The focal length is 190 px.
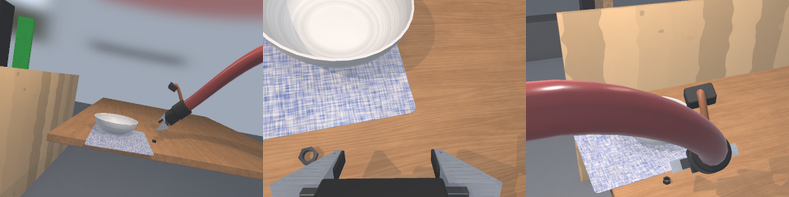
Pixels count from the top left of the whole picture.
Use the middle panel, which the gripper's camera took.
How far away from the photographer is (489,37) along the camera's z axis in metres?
0.321

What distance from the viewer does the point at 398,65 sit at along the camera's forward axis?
26.5cm

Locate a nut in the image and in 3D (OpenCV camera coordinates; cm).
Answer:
(304, 152), at (-9.2, 5.5, 19.6)

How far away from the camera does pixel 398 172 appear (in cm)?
21.1

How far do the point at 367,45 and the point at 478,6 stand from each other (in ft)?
0.742

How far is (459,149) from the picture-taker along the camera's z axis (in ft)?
0.770

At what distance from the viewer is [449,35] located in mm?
307

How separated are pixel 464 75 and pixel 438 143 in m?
0.111

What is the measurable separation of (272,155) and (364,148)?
9.3 cm

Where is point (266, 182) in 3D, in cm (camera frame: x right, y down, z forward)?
(-12.4, 8.1, 18.4)

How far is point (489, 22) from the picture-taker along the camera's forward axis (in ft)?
1.102

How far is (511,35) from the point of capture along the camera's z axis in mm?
333

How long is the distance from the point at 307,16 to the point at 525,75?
0.333 meters

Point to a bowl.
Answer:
[330,19]

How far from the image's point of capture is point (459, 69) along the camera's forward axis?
28.3 cm

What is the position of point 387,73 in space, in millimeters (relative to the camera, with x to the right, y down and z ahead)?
(-9, -34, 257)
